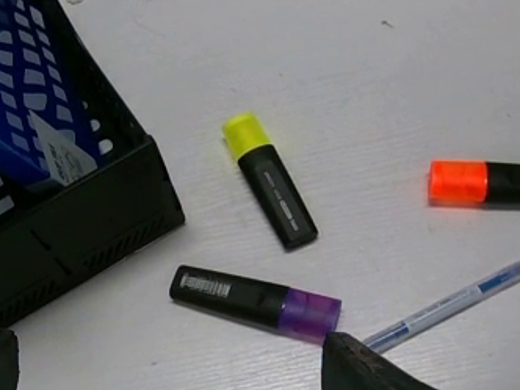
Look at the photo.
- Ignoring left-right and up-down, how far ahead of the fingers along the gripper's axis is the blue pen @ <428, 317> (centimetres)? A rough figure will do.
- About 13 cm, forward only.
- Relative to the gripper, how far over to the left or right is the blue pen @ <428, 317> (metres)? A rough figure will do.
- Best guess: 0.14 m to the right.
